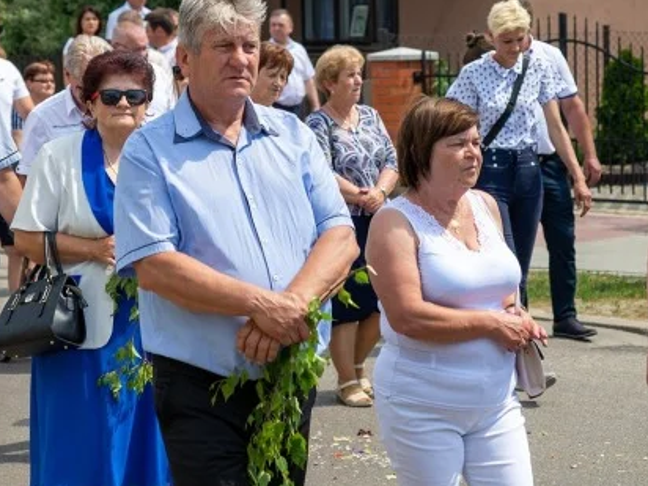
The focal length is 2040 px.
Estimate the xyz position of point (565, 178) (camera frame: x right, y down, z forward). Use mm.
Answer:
(1419, -382, 12129)

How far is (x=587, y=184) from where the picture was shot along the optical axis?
12359mm

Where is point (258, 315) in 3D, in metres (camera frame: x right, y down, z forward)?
(-0.16, 0.18, 4.96)

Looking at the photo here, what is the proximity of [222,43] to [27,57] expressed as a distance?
21.0m

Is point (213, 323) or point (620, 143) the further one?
point (620, 143)

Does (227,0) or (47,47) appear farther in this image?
(47,47)

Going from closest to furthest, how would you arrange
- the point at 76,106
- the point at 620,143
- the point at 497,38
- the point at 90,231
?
1. the point at 90,231
2. the point at 76,106
3. the point at 497,38
4. the point at 620,143

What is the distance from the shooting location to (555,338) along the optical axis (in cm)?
1203

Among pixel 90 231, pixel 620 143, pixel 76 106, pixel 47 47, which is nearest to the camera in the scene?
pixel 90 231

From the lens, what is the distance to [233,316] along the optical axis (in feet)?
16.6

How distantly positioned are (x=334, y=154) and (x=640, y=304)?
3726 mm

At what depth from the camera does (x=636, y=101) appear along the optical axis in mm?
21174

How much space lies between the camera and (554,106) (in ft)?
37.7

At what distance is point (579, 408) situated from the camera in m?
10.1

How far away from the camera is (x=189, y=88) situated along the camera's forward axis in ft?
17.1

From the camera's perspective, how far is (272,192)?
206 inches

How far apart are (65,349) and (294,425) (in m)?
1.75

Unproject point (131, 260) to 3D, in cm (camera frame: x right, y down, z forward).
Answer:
(-48, 4, 510)

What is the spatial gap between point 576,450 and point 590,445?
4.6 inches

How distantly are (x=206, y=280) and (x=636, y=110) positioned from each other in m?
16.6

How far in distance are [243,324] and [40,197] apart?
189cm

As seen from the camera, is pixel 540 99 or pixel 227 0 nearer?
pixel 227 0

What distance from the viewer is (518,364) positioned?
5.99 metres
